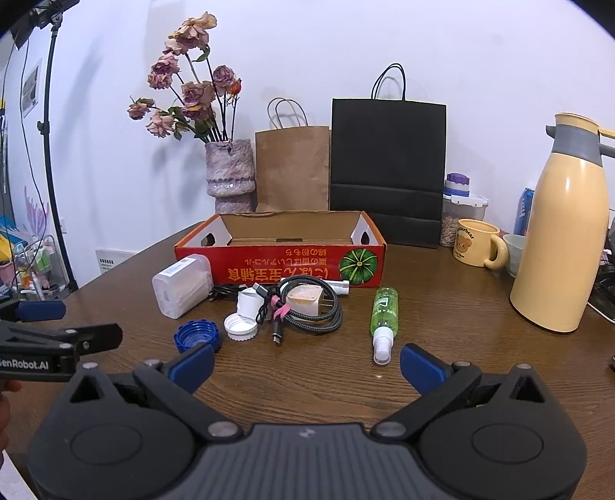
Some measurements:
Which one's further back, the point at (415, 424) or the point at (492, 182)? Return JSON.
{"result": "point at (492, 182)"}
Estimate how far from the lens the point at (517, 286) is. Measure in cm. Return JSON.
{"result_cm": 36.4}
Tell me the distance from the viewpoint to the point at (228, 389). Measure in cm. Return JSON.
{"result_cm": 25.8}
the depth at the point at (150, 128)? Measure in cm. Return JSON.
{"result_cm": 55.1}
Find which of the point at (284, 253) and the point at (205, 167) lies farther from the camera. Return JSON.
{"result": "point at (205, 167)"}
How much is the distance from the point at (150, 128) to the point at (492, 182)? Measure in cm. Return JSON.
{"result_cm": 87.4}
